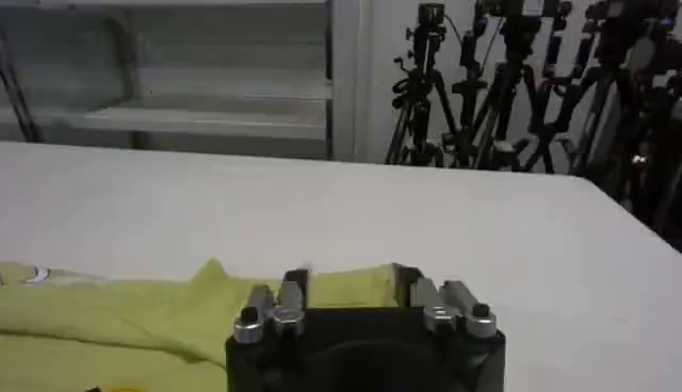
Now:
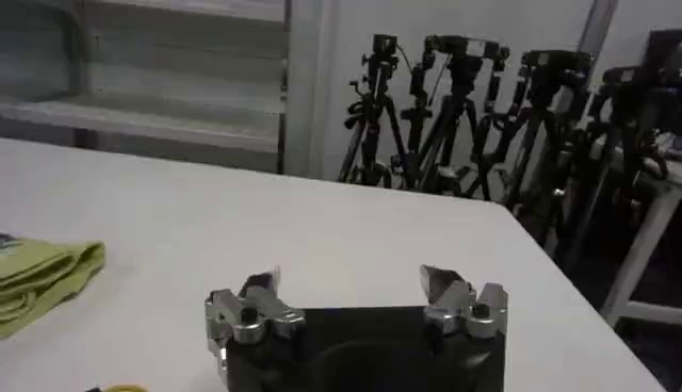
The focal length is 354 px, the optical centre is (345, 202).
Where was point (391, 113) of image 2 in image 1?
[440, 88]
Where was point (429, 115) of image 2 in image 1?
[483, 86]
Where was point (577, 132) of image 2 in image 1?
[655, 90]
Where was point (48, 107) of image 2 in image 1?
[107, 113]
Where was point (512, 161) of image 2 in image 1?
[578, 129]
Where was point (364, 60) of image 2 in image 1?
[409, 34]
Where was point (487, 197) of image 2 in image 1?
[551, 171]
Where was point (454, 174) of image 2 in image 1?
[512, 148]
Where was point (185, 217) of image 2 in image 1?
[250, 213]
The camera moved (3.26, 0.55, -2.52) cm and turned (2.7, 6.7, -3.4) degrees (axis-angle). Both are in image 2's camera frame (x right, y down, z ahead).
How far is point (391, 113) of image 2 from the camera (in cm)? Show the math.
Match in image 1: (440, 88)
Lens distortion: small
Without the rotation = (440, 88) rotated by (-2.7, -6.7, 3.4) degrees = (402, 113)
Disparity in x = 402 - 391 = 11 px
Pixels from centre = 402 - 345 = 57 px
Depth = (focal length * move right - pixels from centre * move ahead) / disparity = (354 * 3.26 - 57 * (-2.52)) / 11 = (1154.04 - (-143.64)) / 11 = 1297.68 / 11 = 118.0 cm
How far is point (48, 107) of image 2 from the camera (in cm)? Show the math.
Match in image 1: (107, 113)
Lens distortion: small
Without the rotation = (107, 113) rotated by (-2.7, -6.7, 3.4) degrees = (51, 107)
Disparity in x = 51 - 48 = 3 px, too small to triangulate
Estimated depth ≈ 113.6 cm
